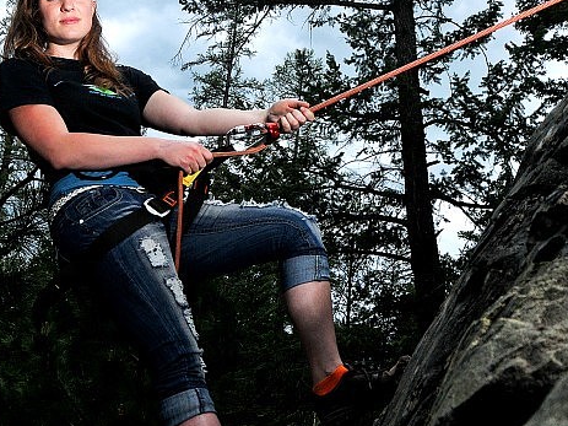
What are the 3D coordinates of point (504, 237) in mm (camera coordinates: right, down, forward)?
(560, 62, 1824)

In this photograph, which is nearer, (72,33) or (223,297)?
(72,33)

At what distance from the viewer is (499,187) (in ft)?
27.9

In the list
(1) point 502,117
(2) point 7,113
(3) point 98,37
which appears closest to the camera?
(2) point 7,113

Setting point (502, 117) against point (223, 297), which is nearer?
point (223, 297)

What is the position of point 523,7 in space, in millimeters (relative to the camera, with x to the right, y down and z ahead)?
(3080, -2640, 9347)

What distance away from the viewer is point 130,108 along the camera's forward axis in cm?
290

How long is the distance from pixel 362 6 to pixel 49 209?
8.02m

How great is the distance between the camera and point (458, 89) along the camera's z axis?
8670 mm

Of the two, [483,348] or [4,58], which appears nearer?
[483,348]

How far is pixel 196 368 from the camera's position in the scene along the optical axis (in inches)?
93.3

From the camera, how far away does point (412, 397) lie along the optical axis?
5.63ft

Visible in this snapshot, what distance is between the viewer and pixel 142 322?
7.94ft

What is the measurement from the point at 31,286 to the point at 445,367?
14.3 ft

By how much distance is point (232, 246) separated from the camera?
2.77 meters

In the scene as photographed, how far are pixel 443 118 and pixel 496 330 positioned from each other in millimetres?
7836

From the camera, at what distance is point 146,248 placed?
2.46 metres

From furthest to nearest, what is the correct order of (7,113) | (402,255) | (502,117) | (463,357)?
(402,255) > (502,117) > (7,113) > (463,357)

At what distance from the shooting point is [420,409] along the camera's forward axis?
5.16ft

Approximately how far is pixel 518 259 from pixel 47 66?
6.44ft

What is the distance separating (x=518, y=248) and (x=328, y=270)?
1.19 metres

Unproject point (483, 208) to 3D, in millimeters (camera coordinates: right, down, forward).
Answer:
(2485, -63, 8979)

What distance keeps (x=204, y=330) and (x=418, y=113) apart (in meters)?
5.78
